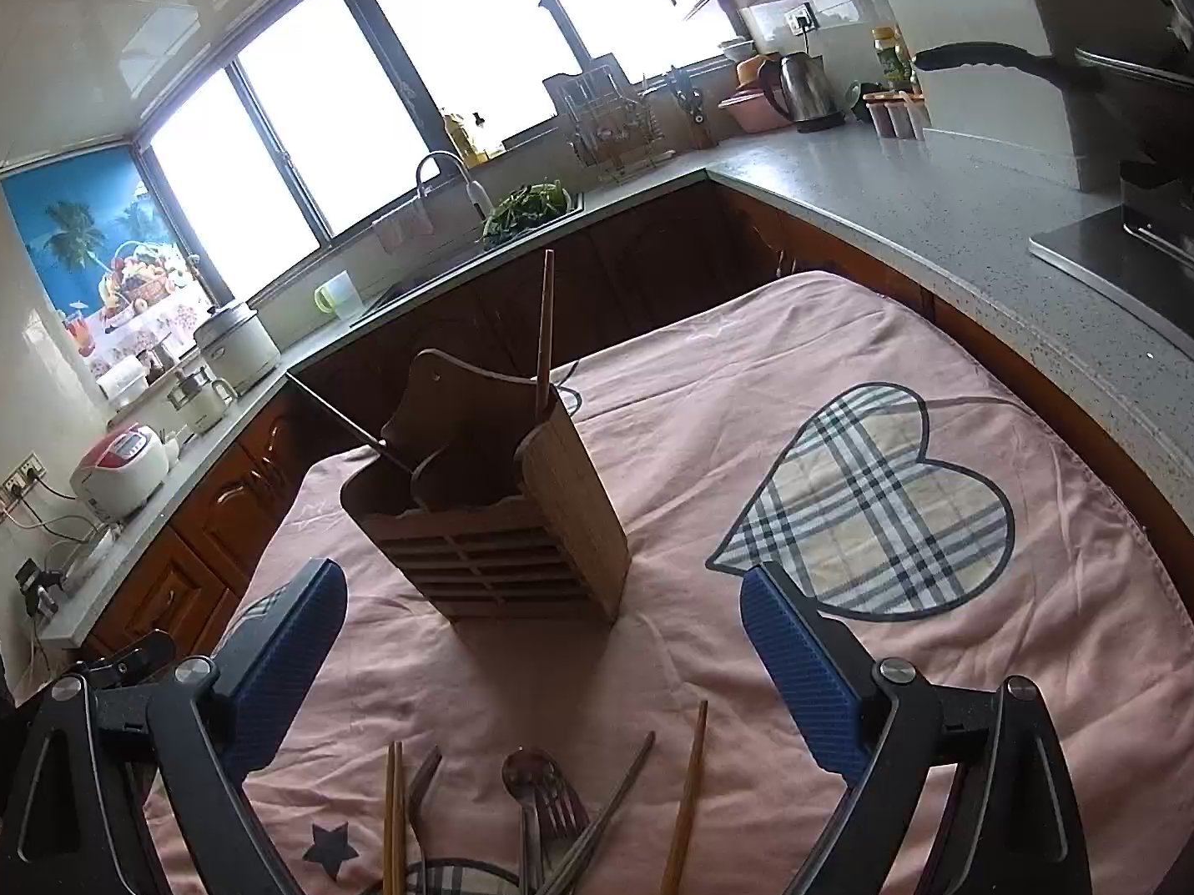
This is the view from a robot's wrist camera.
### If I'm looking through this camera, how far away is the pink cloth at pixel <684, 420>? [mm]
446 mm.

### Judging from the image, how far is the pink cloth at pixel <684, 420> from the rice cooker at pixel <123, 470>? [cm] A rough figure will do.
136 cm

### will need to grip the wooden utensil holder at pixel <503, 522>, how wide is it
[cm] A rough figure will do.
Just about 18 cm.

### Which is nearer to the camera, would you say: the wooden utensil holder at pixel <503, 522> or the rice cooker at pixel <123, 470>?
The wooden utensil holder is nearer the lens.

